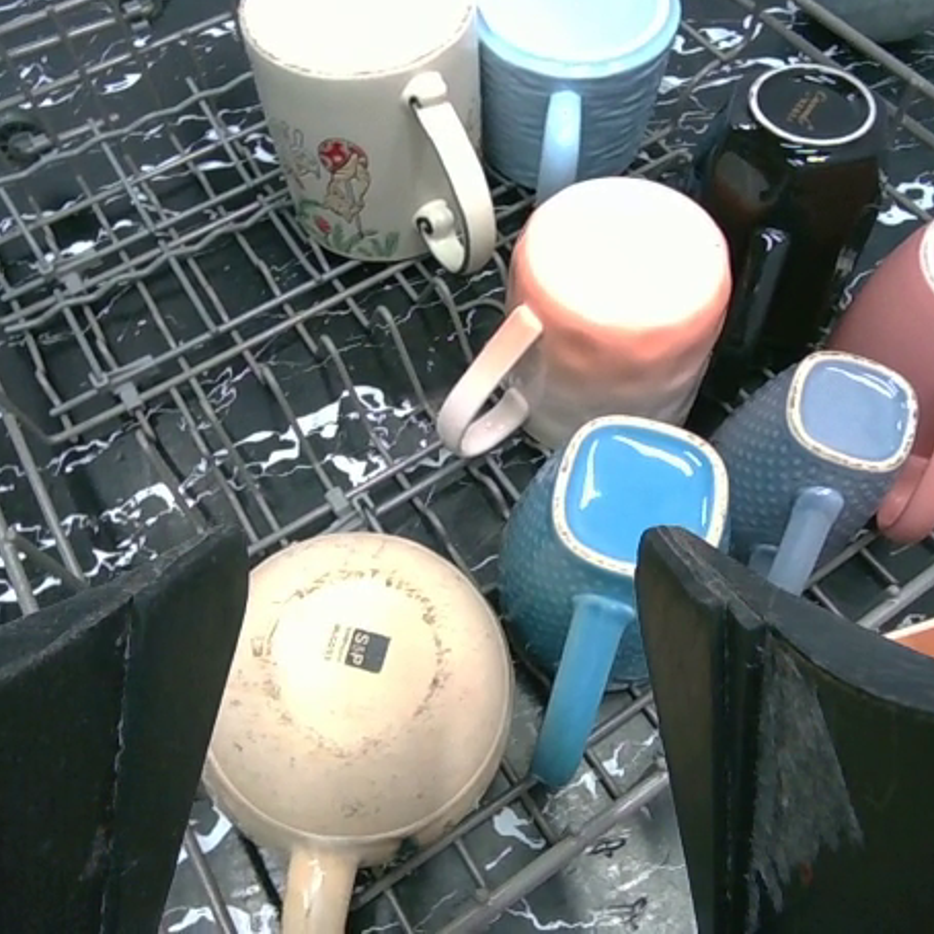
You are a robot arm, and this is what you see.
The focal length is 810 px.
If the arm must grab whichever item is horizontally nearer the right edge of the image, which does it take, the tan cup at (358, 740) or the light blue mug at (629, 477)? -> the light blue mug
Shifting my gaze from the tan cup to the light blue mug in this shot, do my eyes move right or left? -> right
If pixel rows were numbered from the bottom of the photo upward, which of the light blue mug or the tan cup would sit on a higher-numbered row? -> the light blue mug
